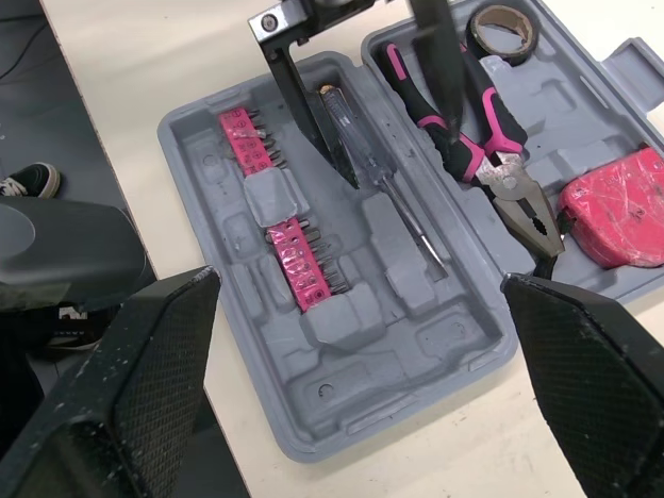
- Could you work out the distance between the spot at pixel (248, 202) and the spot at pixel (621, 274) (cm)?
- 19.3 centimetres
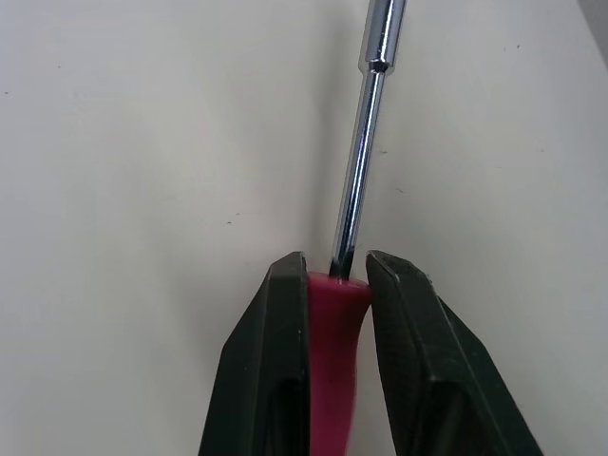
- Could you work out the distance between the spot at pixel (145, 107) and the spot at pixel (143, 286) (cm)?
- 5.2 centimetres
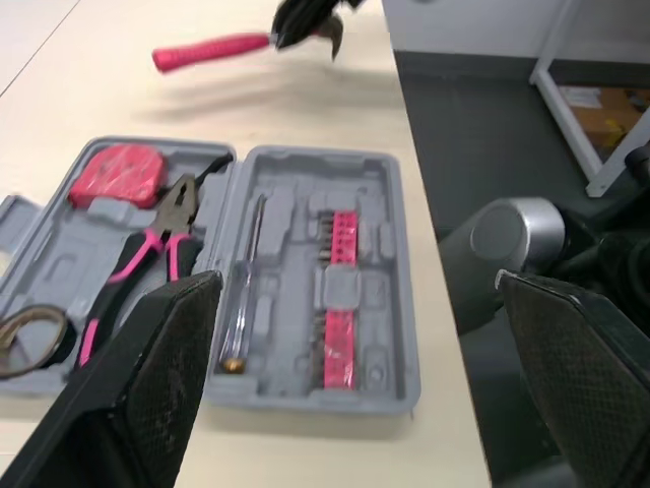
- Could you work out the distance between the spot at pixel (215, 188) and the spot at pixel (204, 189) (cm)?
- 1.6 centimetres
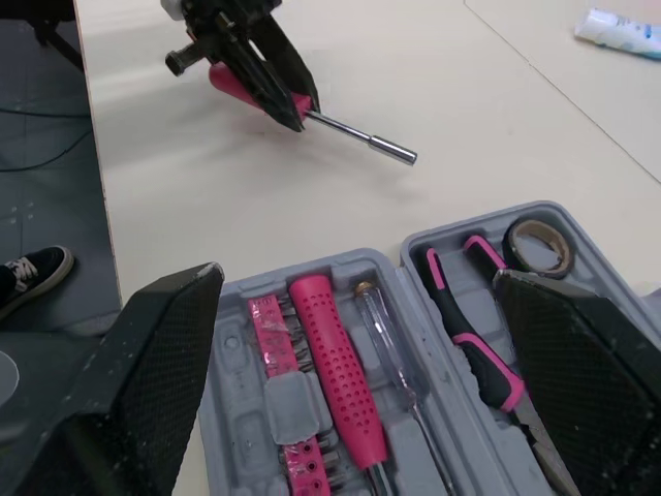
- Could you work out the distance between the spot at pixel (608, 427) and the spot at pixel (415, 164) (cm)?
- 25.7 centimetres
